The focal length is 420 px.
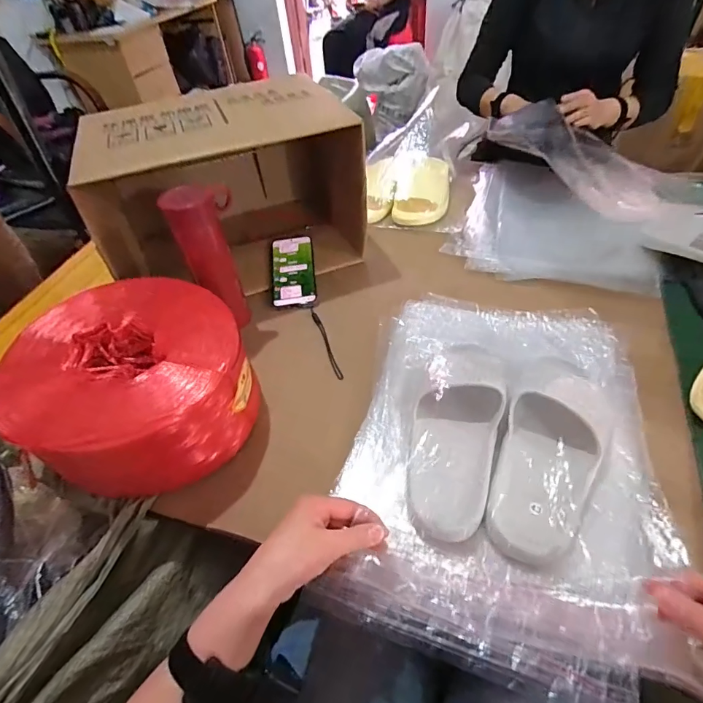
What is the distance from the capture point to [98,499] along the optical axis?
50.0 centimetres

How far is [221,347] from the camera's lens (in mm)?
484

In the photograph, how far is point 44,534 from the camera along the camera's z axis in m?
0.533

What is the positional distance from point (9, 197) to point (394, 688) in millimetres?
2062

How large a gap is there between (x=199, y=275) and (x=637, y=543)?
62.0 centimetres

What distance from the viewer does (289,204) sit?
3.111 ft

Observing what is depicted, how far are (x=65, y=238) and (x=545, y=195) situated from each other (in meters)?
1.269

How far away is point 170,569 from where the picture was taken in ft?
1.552

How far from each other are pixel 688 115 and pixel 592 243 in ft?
6.847

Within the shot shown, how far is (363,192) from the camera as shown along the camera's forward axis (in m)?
0.701

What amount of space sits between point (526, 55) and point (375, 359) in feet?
3.246

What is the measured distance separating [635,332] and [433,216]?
0.424 metres

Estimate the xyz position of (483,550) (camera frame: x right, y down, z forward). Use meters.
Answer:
(0.133, 0.200, 0.420)

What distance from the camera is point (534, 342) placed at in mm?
611

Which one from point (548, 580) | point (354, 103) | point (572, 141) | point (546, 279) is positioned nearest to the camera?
point (548, 580)

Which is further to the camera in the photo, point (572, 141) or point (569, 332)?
point (572, 141)

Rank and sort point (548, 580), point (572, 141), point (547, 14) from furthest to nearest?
point (547, 14), point (572, 141), point (548, 580)

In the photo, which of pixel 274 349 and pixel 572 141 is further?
pixel 572 141

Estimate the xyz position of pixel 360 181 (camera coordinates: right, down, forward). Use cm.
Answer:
(1.5, -27.9, 68.7)

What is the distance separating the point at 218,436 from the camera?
0.492 m

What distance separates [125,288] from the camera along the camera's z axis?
568mm

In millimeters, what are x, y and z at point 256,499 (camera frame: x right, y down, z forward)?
(-114, 178, 503)

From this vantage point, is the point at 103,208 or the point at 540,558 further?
the point at 103,208
